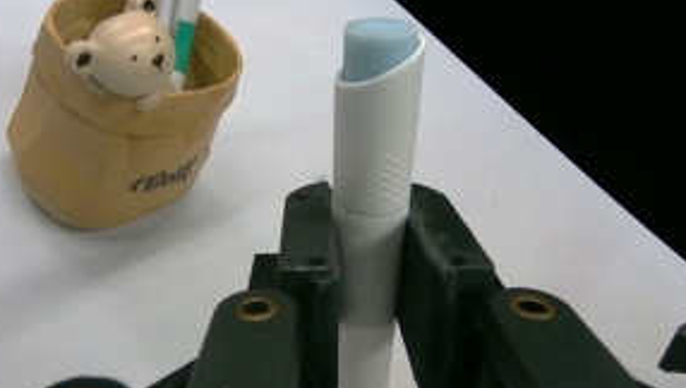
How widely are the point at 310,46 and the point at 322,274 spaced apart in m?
0.366

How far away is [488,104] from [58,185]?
0.398 m

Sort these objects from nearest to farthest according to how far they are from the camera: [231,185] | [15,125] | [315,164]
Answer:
1. [15,125]
2. [231,185]
3. [315,164]

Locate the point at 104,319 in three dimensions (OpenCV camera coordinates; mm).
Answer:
(-94, 50, 200)

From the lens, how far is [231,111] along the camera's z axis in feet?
1.049

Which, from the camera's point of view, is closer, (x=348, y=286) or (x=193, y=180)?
(x=348, y=286)

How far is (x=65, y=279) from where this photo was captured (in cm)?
20.3

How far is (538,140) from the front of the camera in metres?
0.497

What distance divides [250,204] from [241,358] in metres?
0.219

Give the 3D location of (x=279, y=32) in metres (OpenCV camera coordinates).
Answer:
(-0.051, -0.129, 0.411)

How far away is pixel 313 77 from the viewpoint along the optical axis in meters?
0.389

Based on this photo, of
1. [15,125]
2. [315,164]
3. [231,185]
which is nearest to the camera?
[15,125]

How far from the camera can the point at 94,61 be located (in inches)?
6.17

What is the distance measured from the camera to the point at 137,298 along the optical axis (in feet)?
0.697

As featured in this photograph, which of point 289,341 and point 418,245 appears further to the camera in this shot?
point 418,245

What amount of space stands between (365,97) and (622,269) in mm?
398

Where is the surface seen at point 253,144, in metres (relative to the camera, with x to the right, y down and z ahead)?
(-0.054, -0.029, 0.309)

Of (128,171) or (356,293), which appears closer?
(356,293)

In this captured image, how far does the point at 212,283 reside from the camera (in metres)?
0.234

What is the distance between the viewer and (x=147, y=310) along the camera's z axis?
8.31 inches

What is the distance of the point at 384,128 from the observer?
0.277ft

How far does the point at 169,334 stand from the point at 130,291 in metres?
0.025

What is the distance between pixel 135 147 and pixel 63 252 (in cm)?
5.9
